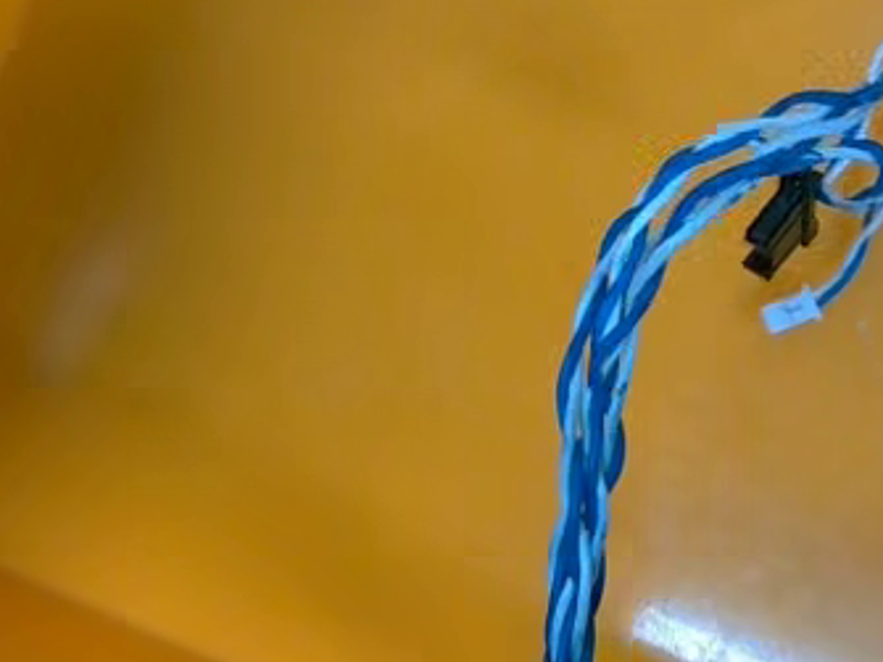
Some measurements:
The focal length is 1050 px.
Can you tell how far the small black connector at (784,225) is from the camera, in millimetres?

162

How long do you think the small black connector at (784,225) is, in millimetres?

19

